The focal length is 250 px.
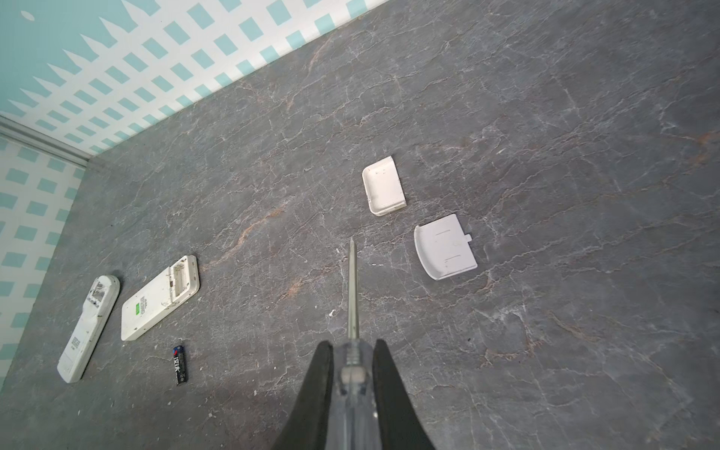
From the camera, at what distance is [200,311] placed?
1.083ft

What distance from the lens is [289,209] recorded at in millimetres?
322

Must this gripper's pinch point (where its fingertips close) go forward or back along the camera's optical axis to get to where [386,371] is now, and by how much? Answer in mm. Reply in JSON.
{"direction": "back", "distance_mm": 24}

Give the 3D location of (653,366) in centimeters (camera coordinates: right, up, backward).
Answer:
(18.6, -8.8, -15.6)

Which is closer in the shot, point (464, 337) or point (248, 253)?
point (464, 337)

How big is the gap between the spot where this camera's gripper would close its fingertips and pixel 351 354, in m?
0.013

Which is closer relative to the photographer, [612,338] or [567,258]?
[612,338]

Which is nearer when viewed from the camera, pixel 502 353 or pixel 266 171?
pixel 502 353

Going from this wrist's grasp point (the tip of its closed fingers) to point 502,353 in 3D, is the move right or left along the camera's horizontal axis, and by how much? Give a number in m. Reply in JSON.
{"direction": "right", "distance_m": 0.112}

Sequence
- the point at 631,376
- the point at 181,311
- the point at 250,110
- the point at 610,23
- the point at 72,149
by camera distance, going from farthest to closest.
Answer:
the point at 72,149 > the point at 250,110 > the point at 181,311 > the point at 610,23 > the point at 631,376

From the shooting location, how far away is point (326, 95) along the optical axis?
0.361 metres

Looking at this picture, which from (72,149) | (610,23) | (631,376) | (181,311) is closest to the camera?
(631,376)

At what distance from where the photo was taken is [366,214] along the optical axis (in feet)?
0.901

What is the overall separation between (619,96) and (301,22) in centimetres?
43.9

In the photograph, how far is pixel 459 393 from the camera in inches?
7.54

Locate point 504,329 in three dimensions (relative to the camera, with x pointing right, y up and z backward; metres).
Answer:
(0.116, -0.082, -0.193)

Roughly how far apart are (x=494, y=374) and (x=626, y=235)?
0.441 feet

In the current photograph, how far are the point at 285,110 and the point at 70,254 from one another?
0.574m

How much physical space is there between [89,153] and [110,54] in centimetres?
39.5

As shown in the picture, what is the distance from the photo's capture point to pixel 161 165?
0.495 meters

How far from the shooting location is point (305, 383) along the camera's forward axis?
0.221 ft

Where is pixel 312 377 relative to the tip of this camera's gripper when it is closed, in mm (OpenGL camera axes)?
(-10, 9, 25)

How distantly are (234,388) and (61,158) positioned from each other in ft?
2.710

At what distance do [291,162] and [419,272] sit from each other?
0.220 metres

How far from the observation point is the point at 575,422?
162mm

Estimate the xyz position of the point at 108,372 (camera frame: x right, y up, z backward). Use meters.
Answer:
(-0.360, -0.216, -0.369)

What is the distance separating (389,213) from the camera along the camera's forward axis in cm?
26.4
